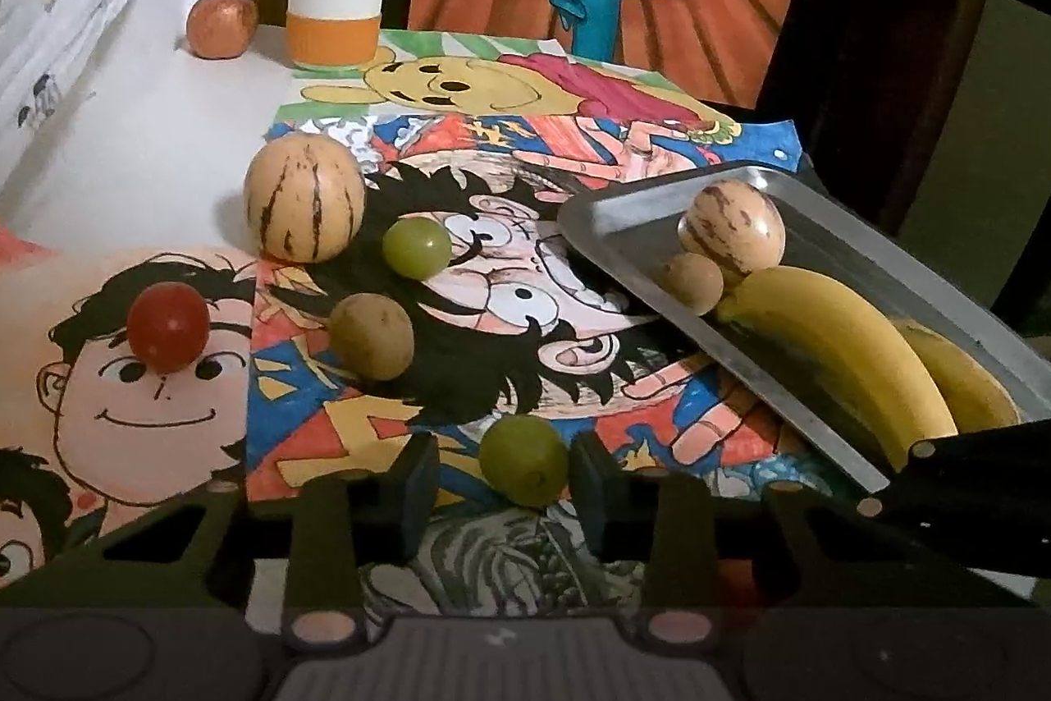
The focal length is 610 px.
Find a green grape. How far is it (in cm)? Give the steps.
Position in the image: (416, 243)
Edge pixels: (382, 248), (451, 248)
Span in the image = 451 - 382 = 69 px
Actual span: about 2.8 cm
Distance from the camera = focal length * actual span / span in the image = 610 * 2.8 / 69 = 24.8 cm
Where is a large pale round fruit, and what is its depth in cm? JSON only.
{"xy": [302, 184], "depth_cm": 22.0}
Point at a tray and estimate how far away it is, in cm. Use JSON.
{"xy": [621, 228], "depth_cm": 31.1}
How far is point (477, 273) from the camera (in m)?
0.259
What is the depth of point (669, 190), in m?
0.335
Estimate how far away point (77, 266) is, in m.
0.212
